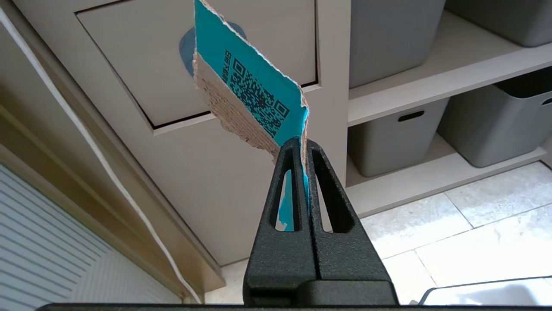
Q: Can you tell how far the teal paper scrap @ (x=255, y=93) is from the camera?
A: Maybe 0.132 meters.
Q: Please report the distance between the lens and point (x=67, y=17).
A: It's 0.328 meters away.
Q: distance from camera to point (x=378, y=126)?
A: Roughly 0.782 meters from the viewpoint.
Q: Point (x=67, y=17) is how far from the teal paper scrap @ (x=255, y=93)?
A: Roughly 0.333 meters.
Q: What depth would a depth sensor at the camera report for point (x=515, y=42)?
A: 0.686 meters or so.
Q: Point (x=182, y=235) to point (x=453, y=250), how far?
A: Roughly 0.758 meters in a straight line.
